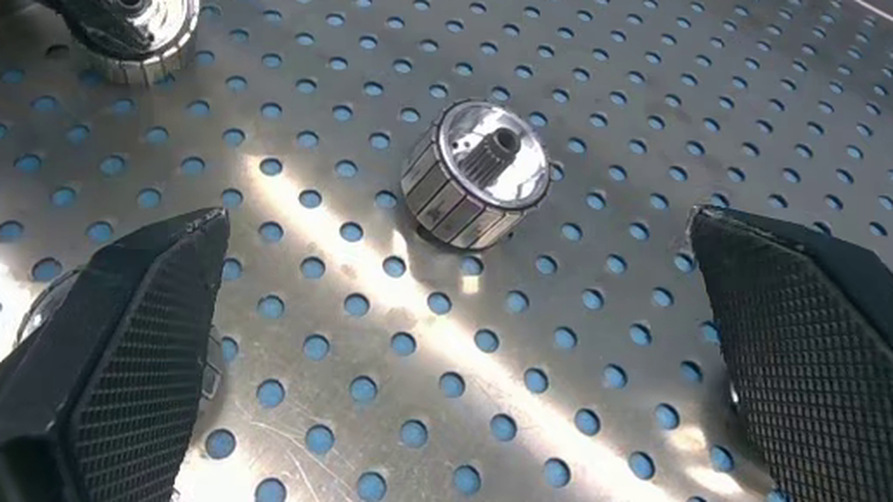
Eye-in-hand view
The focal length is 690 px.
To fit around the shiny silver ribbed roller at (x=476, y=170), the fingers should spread 5 centimeters.
